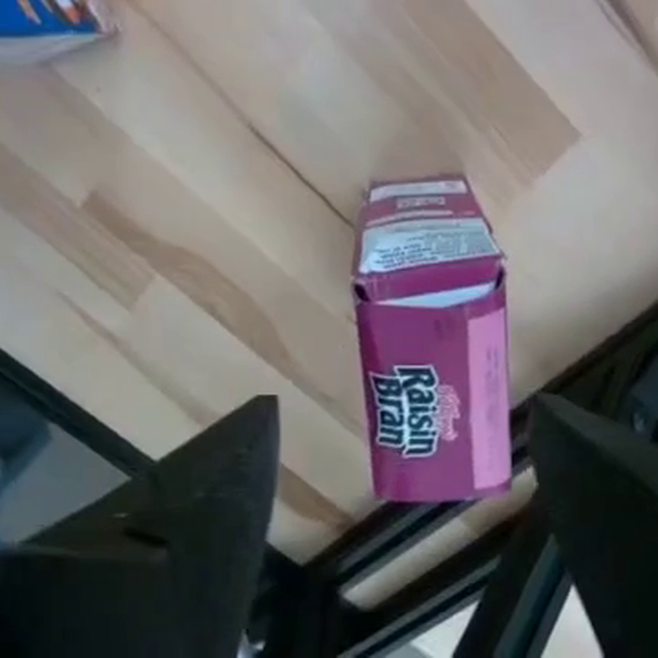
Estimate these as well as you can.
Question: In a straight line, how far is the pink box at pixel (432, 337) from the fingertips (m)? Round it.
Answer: Close to 0.04m.

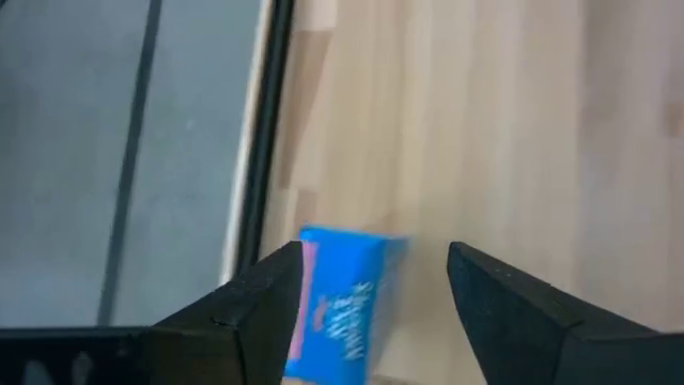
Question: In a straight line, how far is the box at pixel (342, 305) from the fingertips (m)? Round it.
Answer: Close to 0.05m.

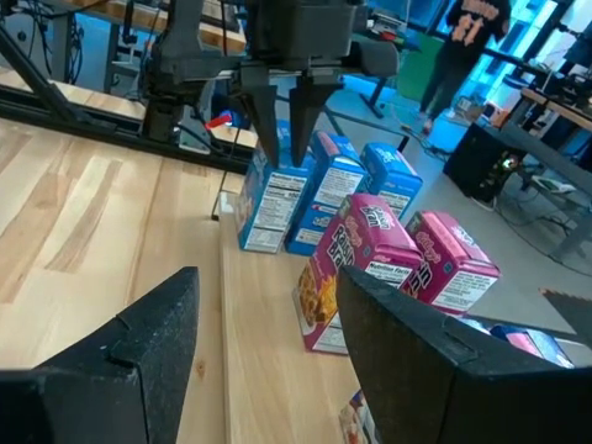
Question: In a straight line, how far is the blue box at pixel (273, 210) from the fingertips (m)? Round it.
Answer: Close to 0.30m.

